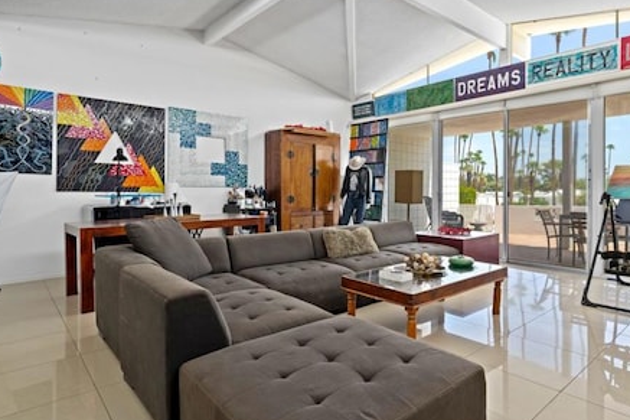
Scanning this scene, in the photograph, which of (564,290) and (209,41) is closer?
(564,290)

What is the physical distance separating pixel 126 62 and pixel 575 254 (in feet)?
21.1

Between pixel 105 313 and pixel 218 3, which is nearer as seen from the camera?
pixel 105 313

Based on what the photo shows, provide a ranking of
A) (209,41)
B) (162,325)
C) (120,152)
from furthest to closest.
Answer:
1. (209,41)
2. (120,152)
3. (162,325)

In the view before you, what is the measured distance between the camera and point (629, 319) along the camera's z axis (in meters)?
2.94

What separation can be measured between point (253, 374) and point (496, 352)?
1753 millimetres

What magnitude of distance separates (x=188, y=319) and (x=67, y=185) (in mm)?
4206

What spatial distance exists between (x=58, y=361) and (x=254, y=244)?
1505mm

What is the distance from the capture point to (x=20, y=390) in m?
2.36

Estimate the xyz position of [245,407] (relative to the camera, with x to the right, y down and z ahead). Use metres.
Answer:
(-0.21, 0.62, 1.32)

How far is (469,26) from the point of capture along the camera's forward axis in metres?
4.70

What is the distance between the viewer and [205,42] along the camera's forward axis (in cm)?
600

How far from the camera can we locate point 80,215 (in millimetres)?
5263

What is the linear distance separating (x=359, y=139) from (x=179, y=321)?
20.6ft

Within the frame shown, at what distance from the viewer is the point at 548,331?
2.78 metres

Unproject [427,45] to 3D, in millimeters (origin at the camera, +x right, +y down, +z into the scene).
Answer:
(1758, -2543, 5787)

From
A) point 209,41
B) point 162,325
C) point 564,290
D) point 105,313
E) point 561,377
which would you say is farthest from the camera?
point 209,41

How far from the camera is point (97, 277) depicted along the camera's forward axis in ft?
9.94

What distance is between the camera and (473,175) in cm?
602

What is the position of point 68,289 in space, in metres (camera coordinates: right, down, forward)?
(-2.38, 0.77, 4.34)

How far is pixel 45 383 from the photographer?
2.44m

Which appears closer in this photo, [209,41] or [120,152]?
[120,152]

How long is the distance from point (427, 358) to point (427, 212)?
18.3 ft
